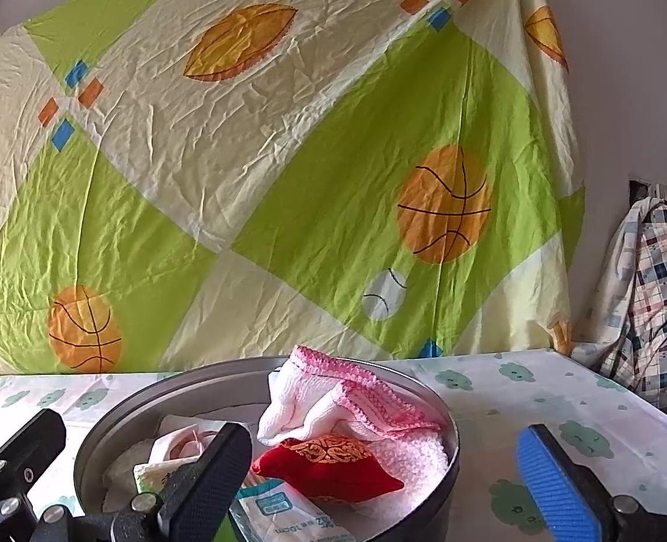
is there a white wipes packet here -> yes
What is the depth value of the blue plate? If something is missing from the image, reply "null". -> null
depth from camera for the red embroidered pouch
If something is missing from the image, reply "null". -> 18.0 cm
